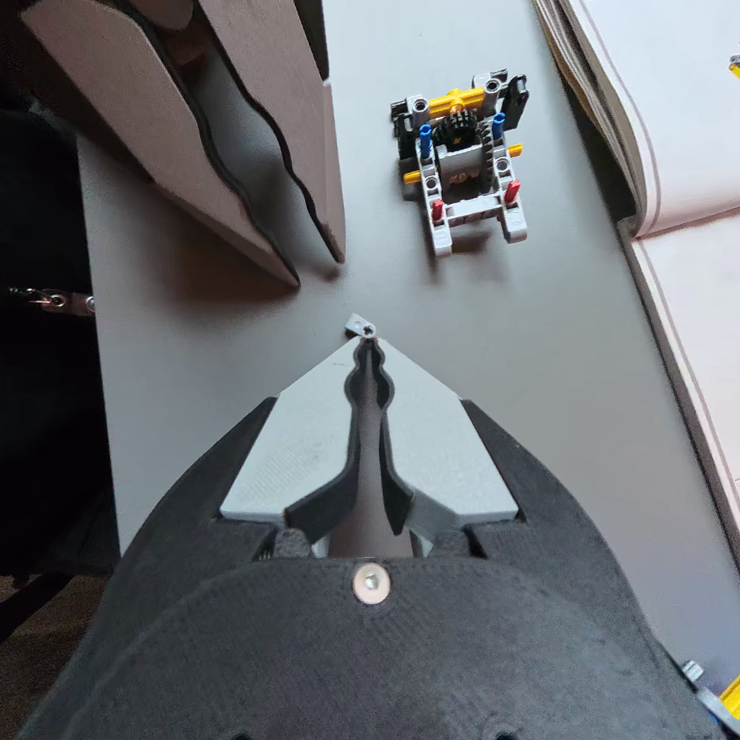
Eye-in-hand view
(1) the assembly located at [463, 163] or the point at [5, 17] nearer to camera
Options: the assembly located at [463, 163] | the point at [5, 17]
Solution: the point at [5, 17]
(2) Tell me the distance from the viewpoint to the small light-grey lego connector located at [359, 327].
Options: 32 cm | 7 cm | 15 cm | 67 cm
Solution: 15 cm
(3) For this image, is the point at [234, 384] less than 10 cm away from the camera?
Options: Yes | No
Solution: No
